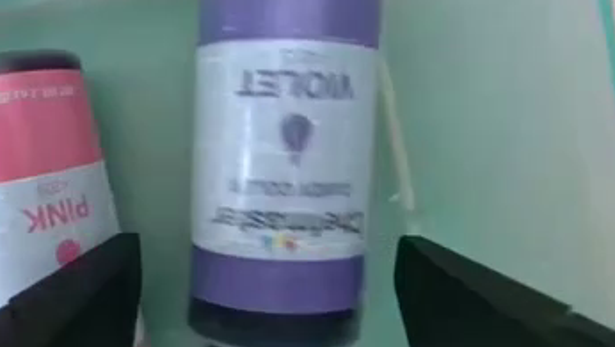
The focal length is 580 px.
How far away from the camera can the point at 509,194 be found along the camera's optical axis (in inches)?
5.59

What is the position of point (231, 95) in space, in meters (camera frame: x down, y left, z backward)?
(-0.012, 0.012, -0.089)

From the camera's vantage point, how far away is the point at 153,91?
0.13 m

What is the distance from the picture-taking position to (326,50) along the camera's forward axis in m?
0.09

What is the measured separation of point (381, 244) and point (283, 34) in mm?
67

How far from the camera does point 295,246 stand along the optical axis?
3.57 inches

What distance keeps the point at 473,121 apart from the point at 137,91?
7.8 centimetres

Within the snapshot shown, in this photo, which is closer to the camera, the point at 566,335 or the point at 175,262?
the point at 566,335

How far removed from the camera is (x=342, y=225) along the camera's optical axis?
3.73 inches

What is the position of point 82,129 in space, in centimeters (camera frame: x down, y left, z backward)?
(-0.8, 4.1, -10.1)

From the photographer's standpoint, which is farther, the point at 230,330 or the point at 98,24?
the point at 98,24

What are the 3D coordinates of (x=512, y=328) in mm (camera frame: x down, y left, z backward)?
(19, -25, -76)

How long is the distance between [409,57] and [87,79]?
7.4cm

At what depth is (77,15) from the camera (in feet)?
0.41

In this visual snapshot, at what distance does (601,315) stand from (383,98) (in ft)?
0.24

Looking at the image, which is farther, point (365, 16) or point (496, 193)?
point (496, 193)

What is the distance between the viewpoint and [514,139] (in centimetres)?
14.1

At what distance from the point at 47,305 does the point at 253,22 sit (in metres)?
0.05

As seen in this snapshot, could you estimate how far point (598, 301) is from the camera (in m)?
0.15

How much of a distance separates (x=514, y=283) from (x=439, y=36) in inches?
2.62

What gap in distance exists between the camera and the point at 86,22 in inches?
4.93
